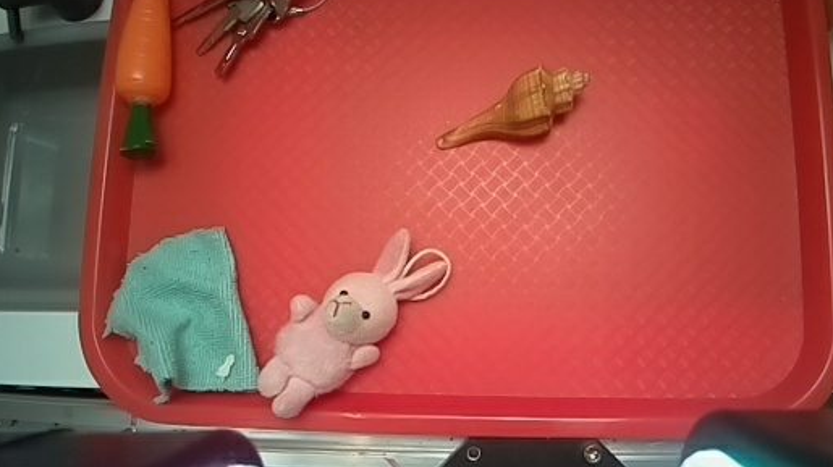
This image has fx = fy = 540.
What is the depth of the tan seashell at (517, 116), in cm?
29.1
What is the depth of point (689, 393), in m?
0.283
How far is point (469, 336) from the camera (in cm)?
29.0
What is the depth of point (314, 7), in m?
0.312
